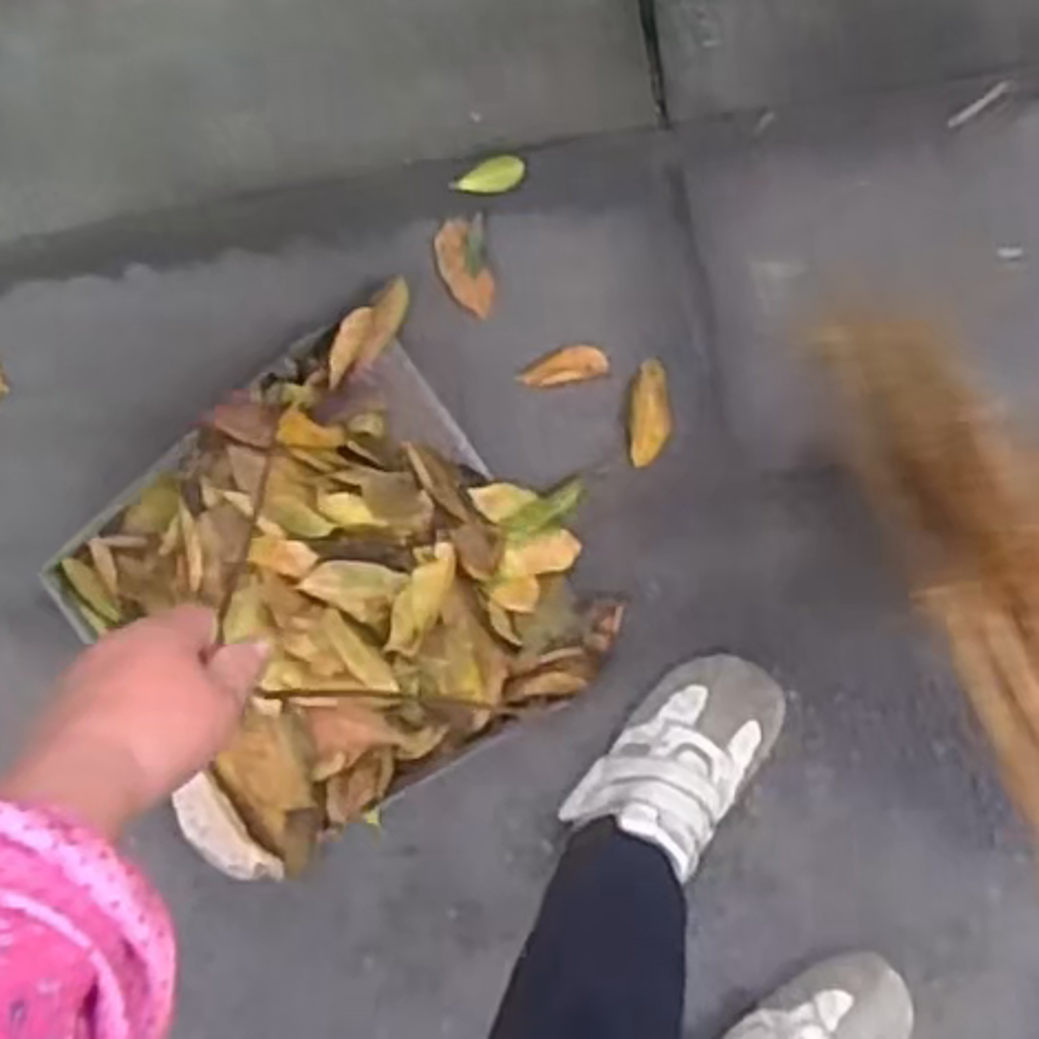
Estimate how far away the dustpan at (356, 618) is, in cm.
101.3
